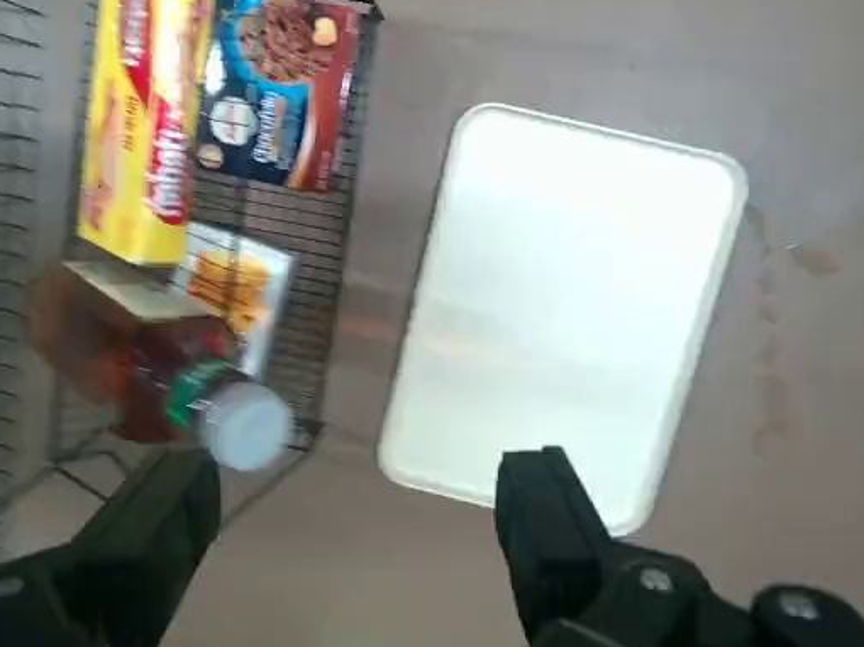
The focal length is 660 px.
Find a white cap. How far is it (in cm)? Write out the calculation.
Position in the image: (248, 419)
Endpoints: (214, 395), (275, 456)
Size in pixels = sqrt((275 - 214)^2 + (456 - 395)^2) = 86 px
True size ≈ 4.3 cm
Distance = focal length * true size / size in pixels = 660 * 4.3 / 86 = 33.0 cm
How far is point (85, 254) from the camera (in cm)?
64.9
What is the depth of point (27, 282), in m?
0.66
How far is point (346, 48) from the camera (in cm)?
54.5
